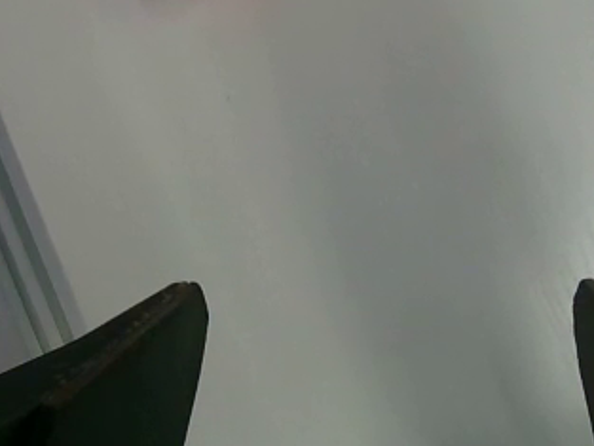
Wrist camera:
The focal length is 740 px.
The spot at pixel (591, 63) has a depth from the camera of 13.9 in.
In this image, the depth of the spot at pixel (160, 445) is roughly 5.0 in.
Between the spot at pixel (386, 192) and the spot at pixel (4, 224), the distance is 9.8 in.
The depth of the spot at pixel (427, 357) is 15.4 in.
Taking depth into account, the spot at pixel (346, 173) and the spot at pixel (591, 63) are 5.4 in apart.
